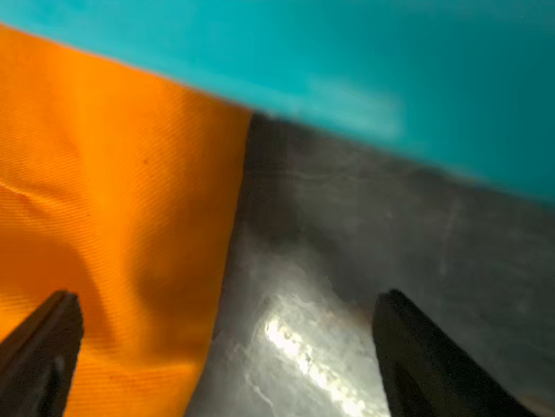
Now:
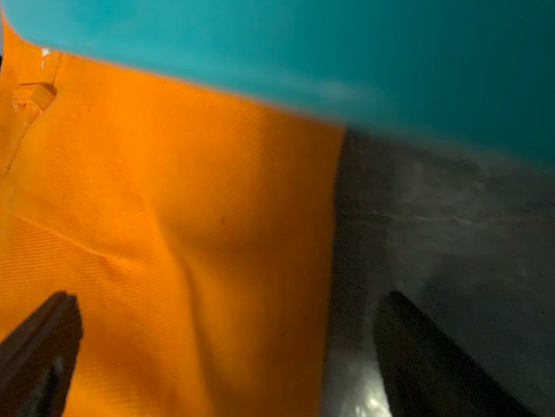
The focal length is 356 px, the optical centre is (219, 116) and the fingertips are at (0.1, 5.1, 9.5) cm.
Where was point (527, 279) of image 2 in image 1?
[391, 219]
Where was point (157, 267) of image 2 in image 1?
[85, 209]
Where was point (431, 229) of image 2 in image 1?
[327, 183]
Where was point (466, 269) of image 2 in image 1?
[350, 213]
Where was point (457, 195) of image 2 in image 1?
[348, 158]
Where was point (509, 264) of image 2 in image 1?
[381, 209]
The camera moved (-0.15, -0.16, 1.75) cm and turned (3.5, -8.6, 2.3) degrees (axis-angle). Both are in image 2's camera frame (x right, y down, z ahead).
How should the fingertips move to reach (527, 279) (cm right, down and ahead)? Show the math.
Match in image 1: (391, 219)
Lens distortion: small
Without the rotation = (391, 219) rotated by (-3.5, 8.6, -2.3) degrees = (472, 245)
Parallax in x = 472 − 527 = -55 px
Pixels from centre = 472 − 219 = 253 px
Depth = (focal length × move right − pixels from centre × move ahead) ÷ parallax = (356 × (-0.15) − 253 × 1.75) ÷ (-55) = (-53.4 − 442.75) ÷ (-55) = -496.15 ÷ (-55) = 9.0 cm
Right of the camera ≈ 7.8 cm
Down from the camera ≈ 3.9 cm
From the fingertips = (right, down, depth) − fingertips = (7.8, 3.9, 9.0) − (0.1, 5.1, 9.5) = (7.7, -1.2, -0.5) cm
If I closed now, would that point be between the fingertips? no
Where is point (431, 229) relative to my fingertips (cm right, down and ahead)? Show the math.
Match in image 1: (327, 183)
Lens distortion: small
Without the rotation = (327, 183) rotated by (-3.5, 8.6, -2.3) degrees = (394, 205)
Parallax in x = 394 − 431 = -37 px
Pixels from centre = 394 − 219 = 175 px
Depth = (focal length × move right − pixels from centre × move ahead) ÷ parallax = (356 × (-0.15) − 175 × 1.75) ÷ (-37) = (-53.4 − 306.25) ÷ (-37) = -359.65 ÷ (-37) = 9.7 cm
Right of the camera ≈ 5.8 cm
Down from the camera ≈ 2.9 cm
From the fingertips = (right, down, depth) − fingertips = (5.8, 2.9, 9.7) − (0.1, 5.1, 9.5) = (5.7, -2.2, 0.2) cm
If I closed now, would that point be between the fingertips? no
